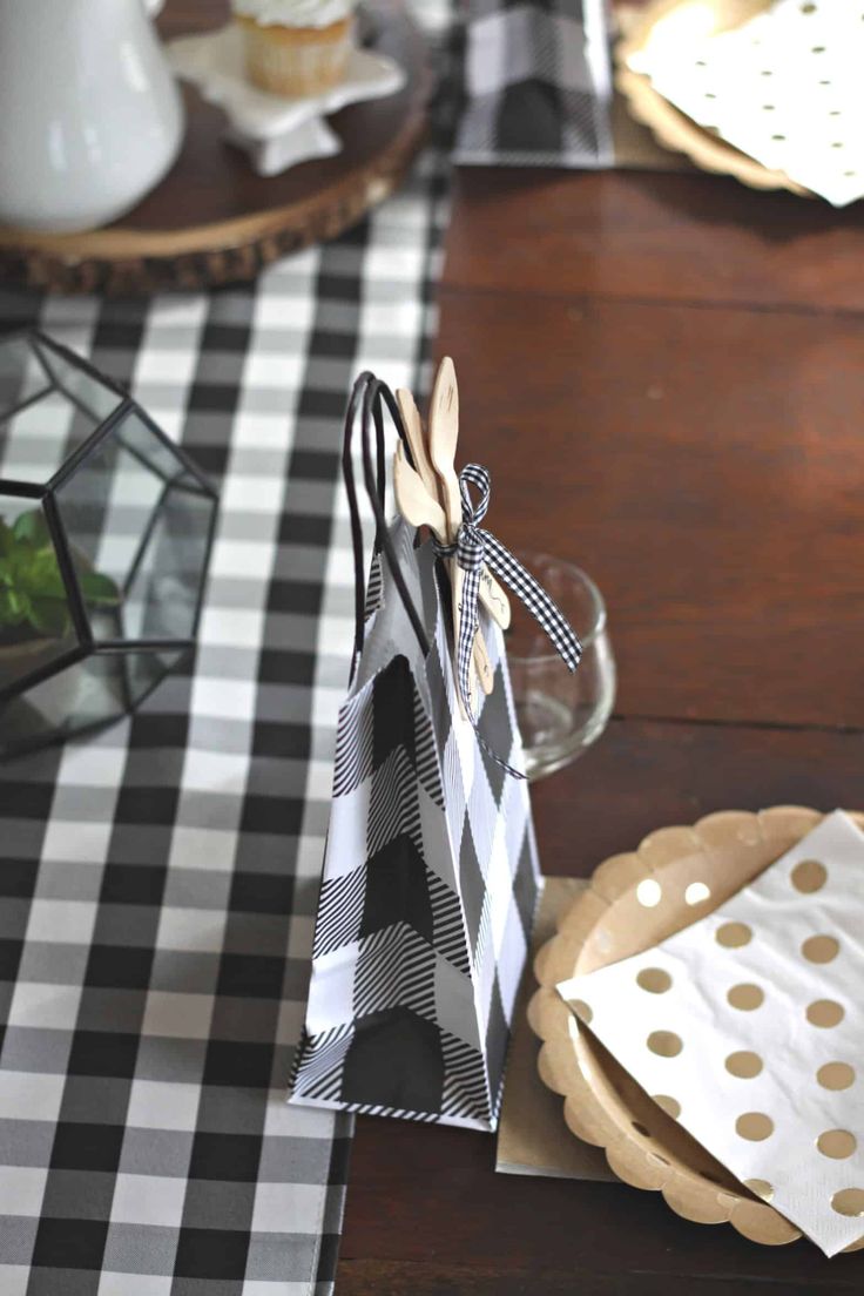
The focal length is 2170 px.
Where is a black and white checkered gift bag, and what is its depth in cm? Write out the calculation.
Location: (416, 864)
Endpoints: (379, 439), (416, 1119)
Size in pixels = √((416 − 379)² + (1119 − 439)²) = 681 px
Actual size ≈ 24.0 cm
Depth = focal length × actual size / size in pixels = 2170 × 24.0 / 681 = 76.5 cm
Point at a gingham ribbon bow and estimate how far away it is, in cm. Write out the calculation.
Location: (505, 568)
Endpoints: (466, 464), (524, 775)
Size in pixels = √((524 − 466)² + (775 − 464)²) = 316 px
Actual size ≈ 10.8 cm
Depth = focal length × actual size / size in pixels = 2170 × 10.8 / 316 = 74.2 cm
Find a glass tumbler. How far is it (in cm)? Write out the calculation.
Location: (548, 677)
Endpoints: (559, 769), (561, 559)
Size in pixels = √((561 − 559)² + (769 − 559)²) = 210 px
Actual size ≈ 8.7 cm
Depth = focal length × actual size / size in pixels = 2170 × 8.7 / 210 = 89.9 cm
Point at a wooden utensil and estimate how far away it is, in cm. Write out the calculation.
Location: (450, 485)
Endpoints: (441, 360), (463, 715)
Size in pixels = √((463 − 441)² + (715 − 360)²) = 356 px
Actual size ≈ 11.6 cm
Depth = focal length × actual size / size in pixels = 2170 × 11.6 / 356 = 70.7 cm
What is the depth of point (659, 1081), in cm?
80.3
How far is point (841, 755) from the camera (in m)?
0.913
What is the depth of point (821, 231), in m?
1.099
